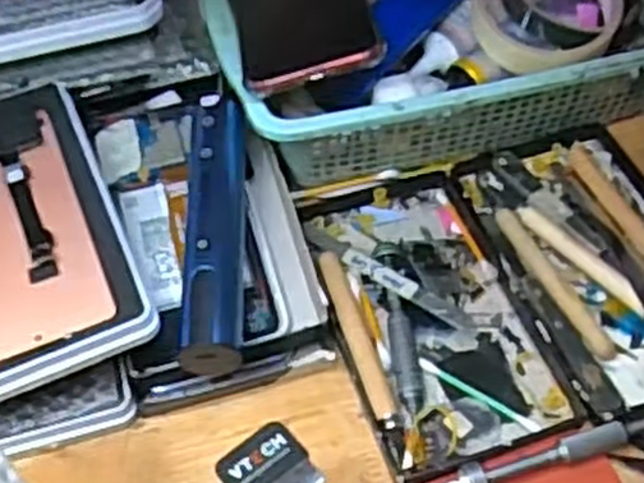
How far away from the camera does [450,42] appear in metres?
0.55

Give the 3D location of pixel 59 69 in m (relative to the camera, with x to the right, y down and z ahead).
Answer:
(-0.147, -0.096, 0.533)

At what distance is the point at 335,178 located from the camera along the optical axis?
54.5cm

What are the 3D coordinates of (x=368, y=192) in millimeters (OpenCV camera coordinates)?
(27, -28, 538)

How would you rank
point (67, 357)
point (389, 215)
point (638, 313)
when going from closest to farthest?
point (67, 357) → point (638, 313) → point (389, 215)

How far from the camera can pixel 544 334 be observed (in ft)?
1.55

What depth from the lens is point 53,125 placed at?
51.0cm

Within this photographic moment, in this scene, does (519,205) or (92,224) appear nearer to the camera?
(92,224)

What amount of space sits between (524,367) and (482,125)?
5.66 inches

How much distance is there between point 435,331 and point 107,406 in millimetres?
167

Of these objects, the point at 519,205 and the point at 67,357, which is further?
the point at 519,205

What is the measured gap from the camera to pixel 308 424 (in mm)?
465

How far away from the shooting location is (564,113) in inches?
21.42

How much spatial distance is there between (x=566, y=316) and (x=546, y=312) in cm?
1.3

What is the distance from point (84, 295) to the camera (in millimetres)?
444

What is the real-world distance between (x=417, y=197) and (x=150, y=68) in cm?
17.3

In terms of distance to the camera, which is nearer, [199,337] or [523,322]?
[199,337]

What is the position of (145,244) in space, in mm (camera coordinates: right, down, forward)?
(-92, 2, 494)

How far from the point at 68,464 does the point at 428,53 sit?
0.987 ft

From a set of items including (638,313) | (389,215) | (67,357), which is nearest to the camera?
(67,357)

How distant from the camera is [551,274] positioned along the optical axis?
1.641ft

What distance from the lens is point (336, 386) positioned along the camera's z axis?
47.7 centimetres

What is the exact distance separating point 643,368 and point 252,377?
19.6 cm
